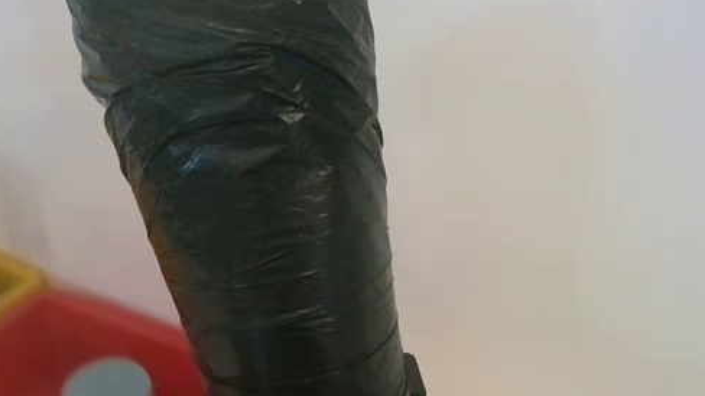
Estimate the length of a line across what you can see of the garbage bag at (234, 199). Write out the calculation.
Physical span ≈ 4.6 cm
Edges: (145, 219), (383, 166)
Apparent span = √((383 - 145)² + (219 - 166)²) = 244 px
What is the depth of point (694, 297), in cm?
23.7
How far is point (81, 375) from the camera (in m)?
0.328
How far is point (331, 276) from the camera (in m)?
0.108
